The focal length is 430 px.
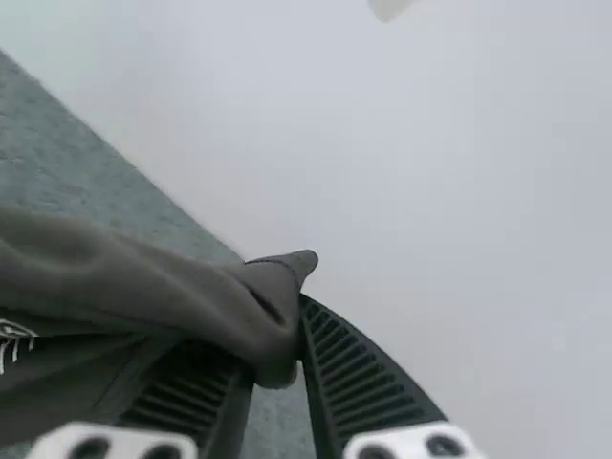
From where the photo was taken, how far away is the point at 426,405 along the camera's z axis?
0.085 meters

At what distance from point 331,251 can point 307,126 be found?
16.6 cm

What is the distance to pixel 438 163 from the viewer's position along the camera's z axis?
1.616 ft

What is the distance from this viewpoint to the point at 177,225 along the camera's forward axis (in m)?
0.555

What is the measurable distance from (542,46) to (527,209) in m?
0.169

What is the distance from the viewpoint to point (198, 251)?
0.557 m

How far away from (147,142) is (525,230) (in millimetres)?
483

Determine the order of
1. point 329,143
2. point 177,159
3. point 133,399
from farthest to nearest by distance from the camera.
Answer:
point 177,159, point 329,143, point 133,399

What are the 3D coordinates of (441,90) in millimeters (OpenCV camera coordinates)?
(133, -148, 458)

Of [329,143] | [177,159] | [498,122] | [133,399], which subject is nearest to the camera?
[133,399]

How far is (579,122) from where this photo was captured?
1.422 ft

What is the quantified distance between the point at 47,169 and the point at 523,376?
2.072 ft

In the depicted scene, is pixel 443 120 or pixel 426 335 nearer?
pixel 443 120

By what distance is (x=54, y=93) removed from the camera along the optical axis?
1.719 ft

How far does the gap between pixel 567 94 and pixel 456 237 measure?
190mm

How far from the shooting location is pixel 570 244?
48.4 cm

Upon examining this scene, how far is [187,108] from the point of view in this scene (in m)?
0.543

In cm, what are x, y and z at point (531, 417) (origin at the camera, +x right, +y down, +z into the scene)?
(30.0, 26.1, 60.2)

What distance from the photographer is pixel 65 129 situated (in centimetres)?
50.6

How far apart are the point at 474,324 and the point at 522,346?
0.212 ft

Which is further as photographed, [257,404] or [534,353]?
[534,353]

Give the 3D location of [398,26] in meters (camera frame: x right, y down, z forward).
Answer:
(0.085, -0.209, 0.444)

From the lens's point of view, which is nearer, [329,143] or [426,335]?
[329,143]
